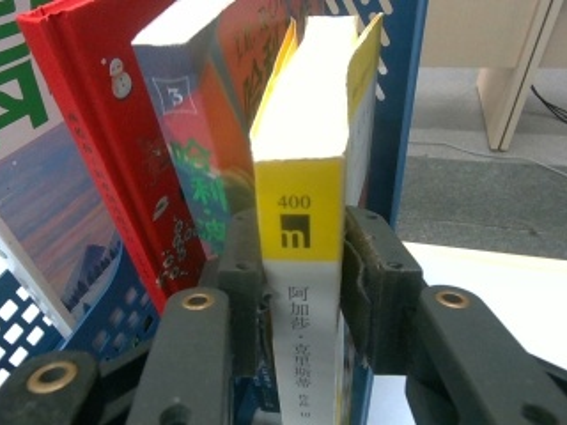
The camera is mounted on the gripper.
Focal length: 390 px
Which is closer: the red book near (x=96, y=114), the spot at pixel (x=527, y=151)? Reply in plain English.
The red book near (x=96, y=114) is closer to the camera.
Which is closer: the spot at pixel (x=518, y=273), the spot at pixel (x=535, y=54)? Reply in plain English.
The spot at pixel (x=518, y=273) is closer to the camera.
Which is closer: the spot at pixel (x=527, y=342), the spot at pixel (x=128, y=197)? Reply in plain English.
The spot at pixel (x=128, y=197) is closer to the camera.
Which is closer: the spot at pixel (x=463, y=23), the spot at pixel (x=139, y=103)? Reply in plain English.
The spot at pixel (x=139, y=103) is closer to the camera.
